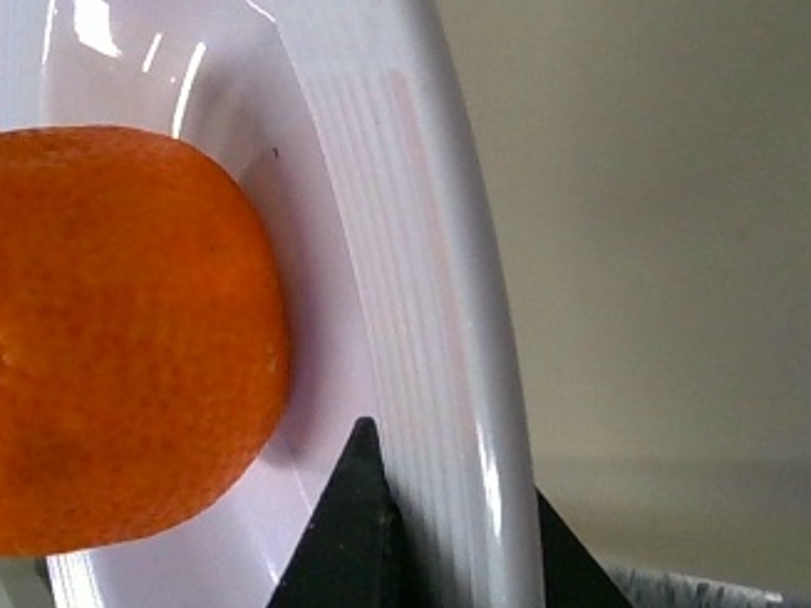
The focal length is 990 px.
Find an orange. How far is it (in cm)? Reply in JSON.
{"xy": [70, 321], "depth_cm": 13.5}
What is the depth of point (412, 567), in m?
0.082
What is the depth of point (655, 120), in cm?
16.8
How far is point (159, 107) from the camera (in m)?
0.193
